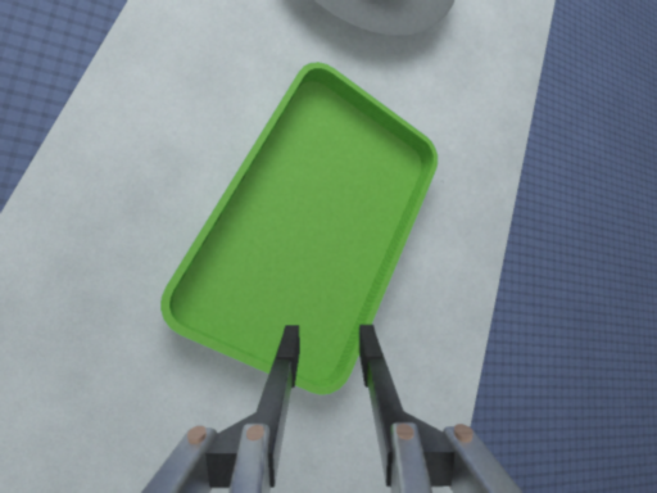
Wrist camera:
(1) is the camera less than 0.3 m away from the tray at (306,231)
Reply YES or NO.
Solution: YES.
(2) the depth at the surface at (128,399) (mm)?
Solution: About 191 mm.
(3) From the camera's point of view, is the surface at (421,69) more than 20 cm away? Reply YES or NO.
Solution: YES.
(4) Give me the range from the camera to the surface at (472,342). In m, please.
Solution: The camera is 0.279 m from the surface at (472,342).
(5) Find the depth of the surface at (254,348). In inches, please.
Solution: 8.5 in from the camera.
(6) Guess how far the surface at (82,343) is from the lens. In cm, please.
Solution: Estimated at 18.6 cm.
